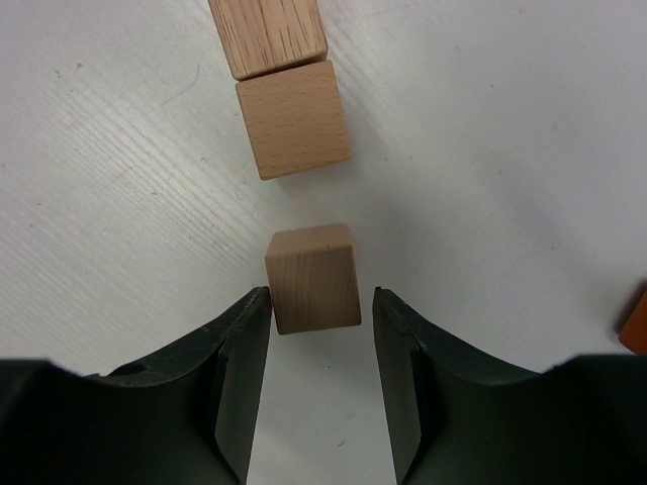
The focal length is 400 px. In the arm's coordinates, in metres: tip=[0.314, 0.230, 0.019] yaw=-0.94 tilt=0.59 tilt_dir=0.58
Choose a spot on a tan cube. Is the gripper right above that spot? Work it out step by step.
Tan cube: at (308, 262)
Going straight down, the gripper lands at: (320, 296)
Error right in the picture ≈ -0.005 m
Error up in the picture ≈ 0.016 m
Picture right, in the arm's axes = (cos(yaw), sin(yaw)) = (cos(-0.94), sin(-0.94)) = (0.590, -0.808)
Picture up, in the arm's axes = (-sin(yaw), cos(yaw)) = (0.808, 0.590)
Move = error right × picture right + error up × picture up = -0.005 × (0.590, -0.808) + 0.016 × (0.808, 0.590) = (0.010, 0.013) m
Goal = tip + move = (0.314, 0.230) + (0.010, 0.013) = (0.324, 0.243) m
Length of the move = √(0.010² + 0.013²) = 0.016 m
Lined up (within 0.02 m)? 0.016 < 0.02, so yes
